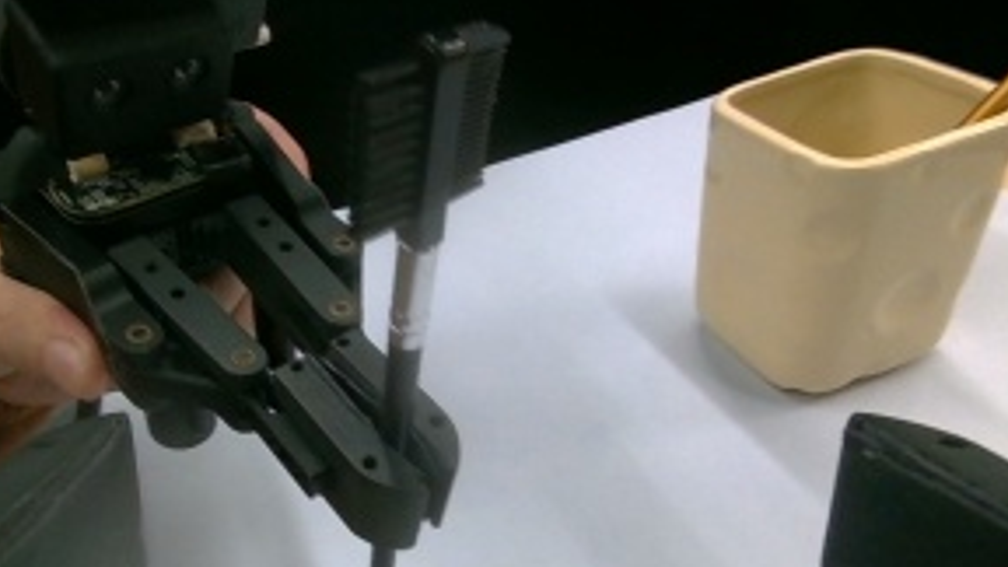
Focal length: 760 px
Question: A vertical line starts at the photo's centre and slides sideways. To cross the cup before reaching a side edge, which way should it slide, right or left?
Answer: right

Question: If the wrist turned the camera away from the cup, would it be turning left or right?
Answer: left

